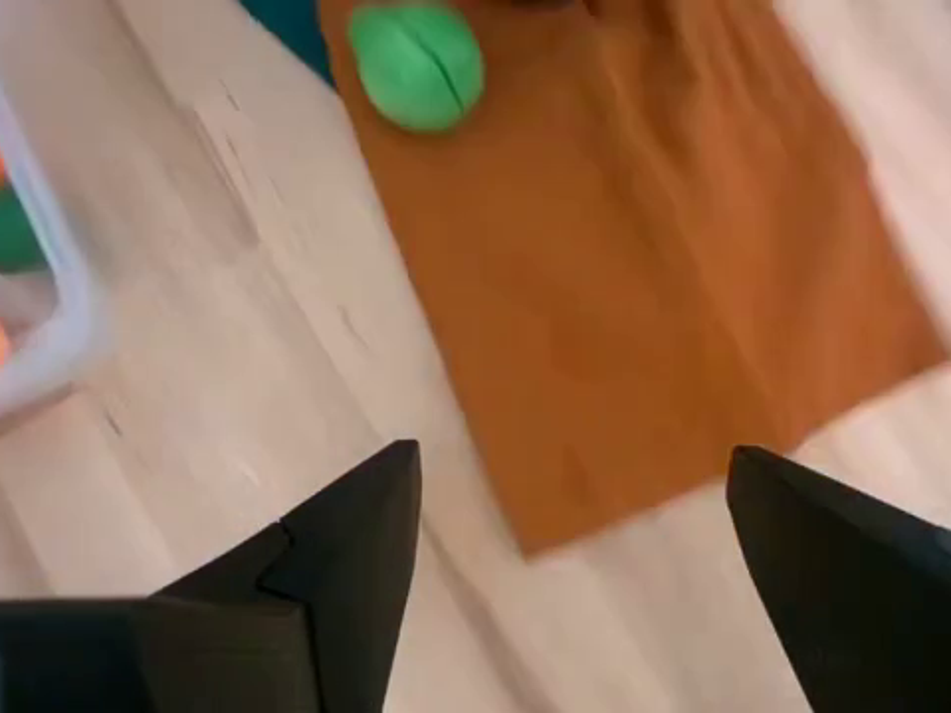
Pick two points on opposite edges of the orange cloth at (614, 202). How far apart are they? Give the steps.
Real size ≈ 21.8 cm
Opposite edges: (414, 282), (835, 116)
Size in pixels = √((835 − 414)² + (282 − 116)²) = 453 px
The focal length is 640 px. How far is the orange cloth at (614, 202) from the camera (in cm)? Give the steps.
Depth = focal length × real size ÷ size in pixels = 640 × 21.8 ÷ 453 = 30.8 cm
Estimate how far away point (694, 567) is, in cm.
27.4
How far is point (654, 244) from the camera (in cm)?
28.9
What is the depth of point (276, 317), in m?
0.272
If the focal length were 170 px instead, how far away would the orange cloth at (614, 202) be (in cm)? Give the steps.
Depth = focal length × real size ÷ size in pixels = 170 × 21.8 ÷ 453 = 8.2 cm
